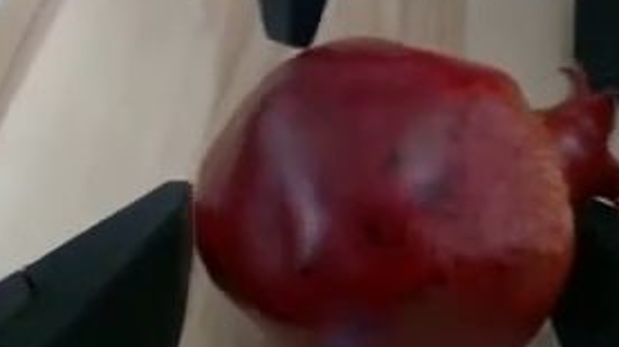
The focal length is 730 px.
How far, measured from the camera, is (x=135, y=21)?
152 millimetres

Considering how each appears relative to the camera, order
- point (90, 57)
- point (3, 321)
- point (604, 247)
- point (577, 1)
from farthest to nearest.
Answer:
point (90, 57) > point (577, 1) > point (604, 247) > point (3, 321)

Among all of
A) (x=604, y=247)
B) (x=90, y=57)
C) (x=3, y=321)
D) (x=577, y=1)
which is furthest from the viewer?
(x=90, y=57)

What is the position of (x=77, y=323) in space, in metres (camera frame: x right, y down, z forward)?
(-0.021, 0.013, 0.066)

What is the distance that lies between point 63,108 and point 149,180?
0.027 metres

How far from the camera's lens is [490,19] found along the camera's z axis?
139 mm

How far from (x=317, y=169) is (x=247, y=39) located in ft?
0.236

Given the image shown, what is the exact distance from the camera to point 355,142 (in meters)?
0.080

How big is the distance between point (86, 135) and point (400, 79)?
0.077 meters

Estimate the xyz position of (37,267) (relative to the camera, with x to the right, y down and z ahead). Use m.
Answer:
(-0.028, 0.010, 0.077)

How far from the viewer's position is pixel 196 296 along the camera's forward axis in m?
0.120

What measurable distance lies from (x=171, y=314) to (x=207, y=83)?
0.058m

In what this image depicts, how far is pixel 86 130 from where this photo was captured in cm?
14.0

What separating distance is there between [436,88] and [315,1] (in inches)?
0.95

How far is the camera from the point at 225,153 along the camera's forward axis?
0.091 metres

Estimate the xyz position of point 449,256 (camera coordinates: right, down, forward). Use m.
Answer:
(0.014, 0.008, 0.077)

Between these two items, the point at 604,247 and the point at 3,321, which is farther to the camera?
the point at 604,247

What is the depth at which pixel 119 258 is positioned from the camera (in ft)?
0.260

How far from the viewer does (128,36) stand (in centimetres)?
15.0

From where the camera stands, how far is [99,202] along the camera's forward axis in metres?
0.132

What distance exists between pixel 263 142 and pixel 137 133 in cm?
6.0

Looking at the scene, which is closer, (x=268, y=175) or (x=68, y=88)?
(x=268, y=175)
